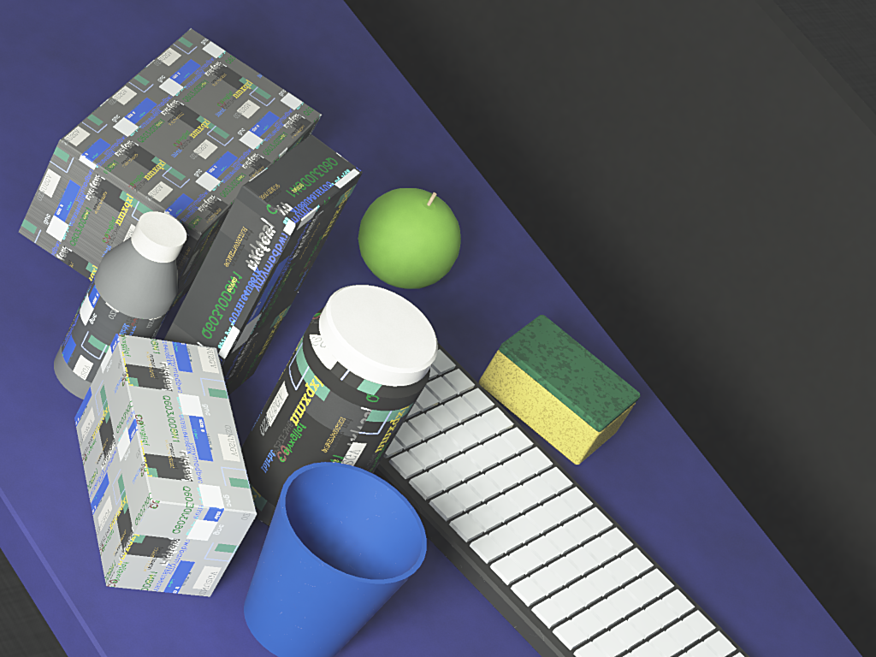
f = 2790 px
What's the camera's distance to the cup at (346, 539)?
The cup at (346, 539) appears at a camera distance of 5.4 ft.
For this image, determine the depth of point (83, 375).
Along the camera's viewing axis, point (83, 375) is 5.6 ft out.
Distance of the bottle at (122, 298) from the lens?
The bottle at (122, 298) sits 5.4 ft from the camera.
